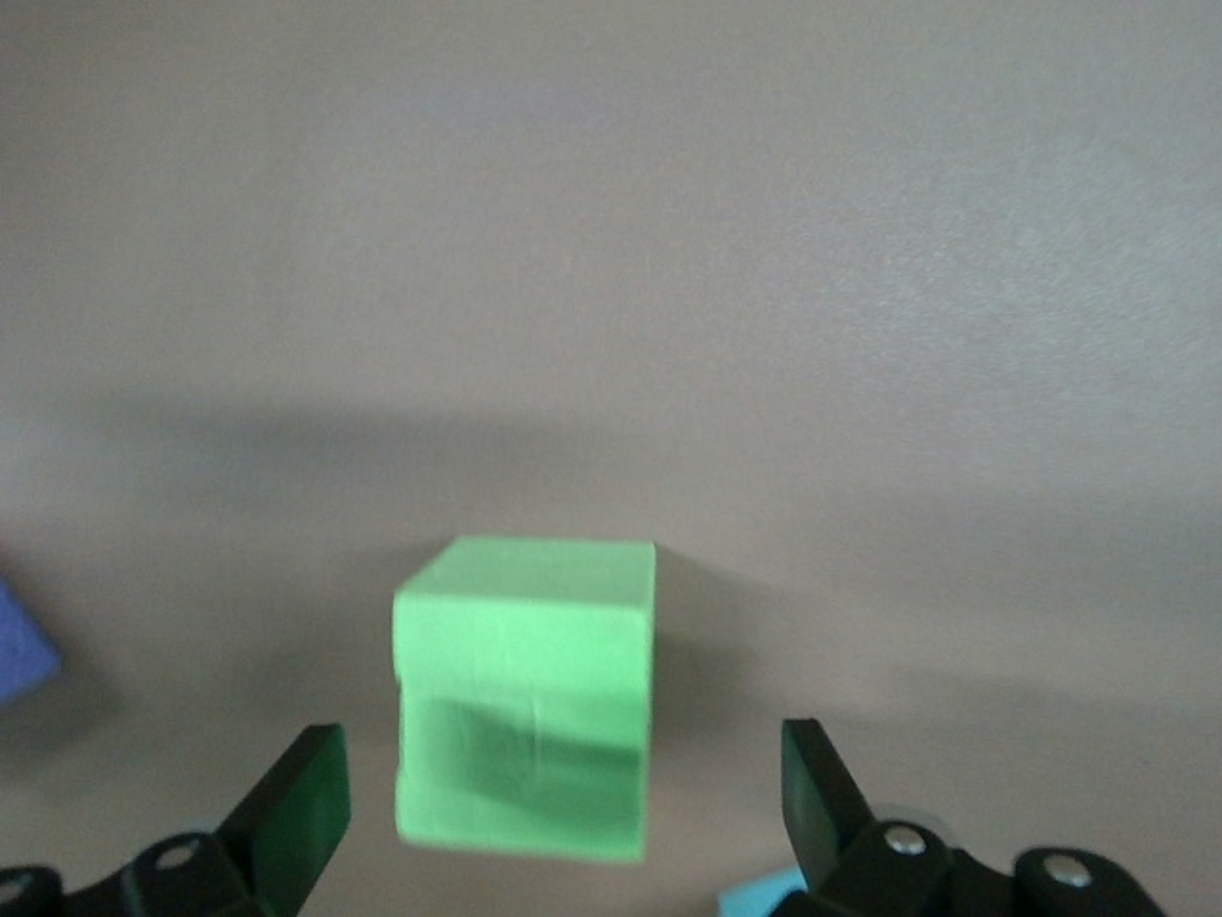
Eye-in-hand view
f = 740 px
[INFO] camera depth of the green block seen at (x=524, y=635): 16.6 cm
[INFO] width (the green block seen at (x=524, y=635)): 5.7 cm
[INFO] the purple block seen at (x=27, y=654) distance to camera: 24.1 cm
